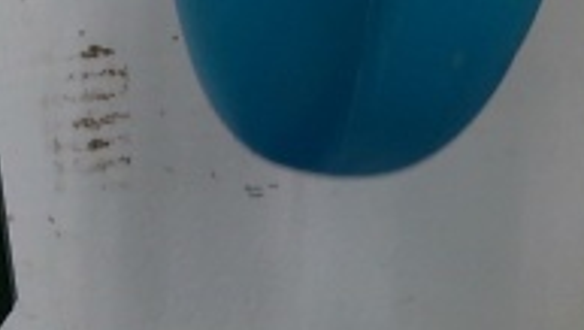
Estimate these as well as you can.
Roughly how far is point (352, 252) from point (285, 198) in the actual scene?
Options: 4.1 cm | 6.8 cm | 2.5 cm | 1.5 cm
4.1 cm

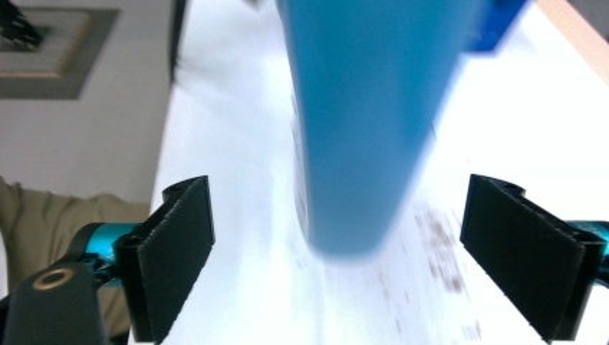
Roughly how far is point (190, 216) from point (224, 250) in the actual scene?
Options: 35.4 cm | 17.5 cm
17.5 cm

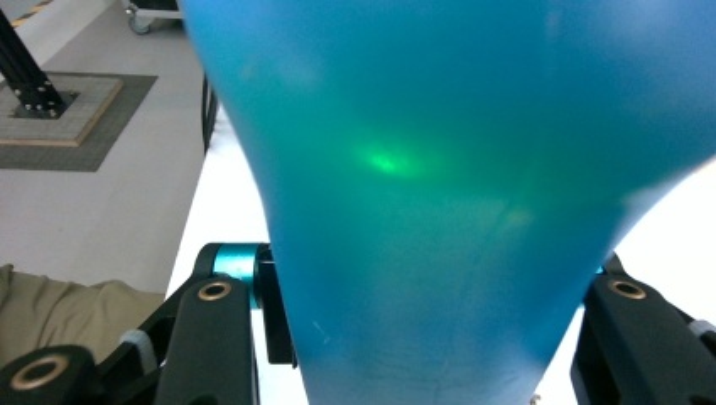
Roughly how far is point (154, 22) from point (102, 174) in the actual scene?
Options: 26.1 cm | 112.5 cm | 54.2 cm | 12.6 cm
112.5 cm

